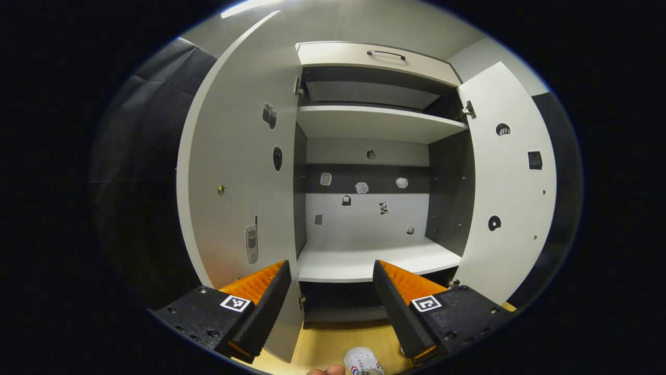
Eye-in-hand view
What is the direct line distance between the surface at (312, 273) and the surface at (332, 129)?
17.4 inches

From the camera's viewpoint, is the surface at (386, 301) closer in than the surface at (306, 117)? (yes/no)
Yes

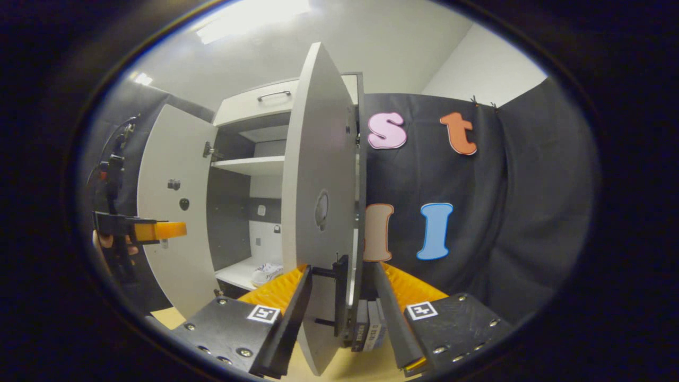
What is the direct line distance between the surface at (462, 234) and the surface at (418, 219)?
9.0 inches

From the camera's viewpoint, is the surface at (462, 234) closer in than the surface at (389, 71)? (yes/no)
Yes

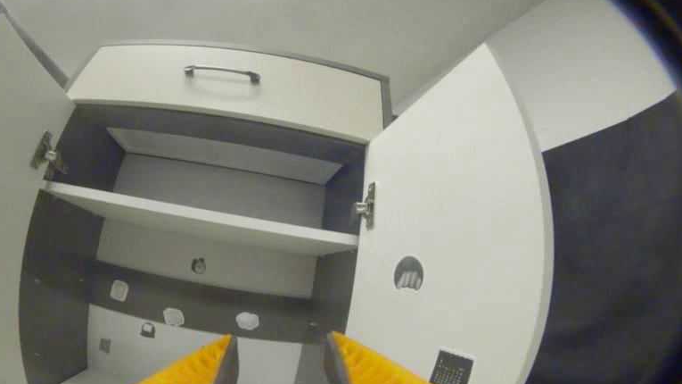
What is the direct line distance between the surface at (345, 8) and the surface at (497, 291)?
70.6 inches

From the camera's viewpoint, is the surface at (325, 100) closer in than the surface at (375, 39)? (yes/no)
Yes

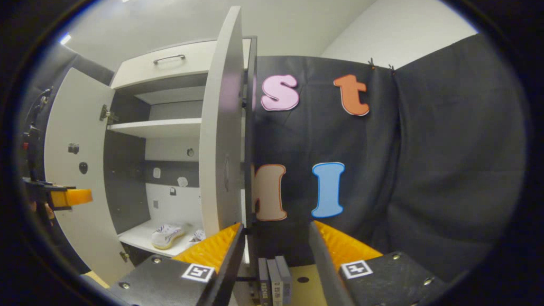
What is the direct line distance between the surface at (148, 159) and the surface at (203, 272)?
30.6 inches

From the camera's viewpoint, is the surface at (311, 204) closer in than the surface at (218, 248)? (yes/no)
No

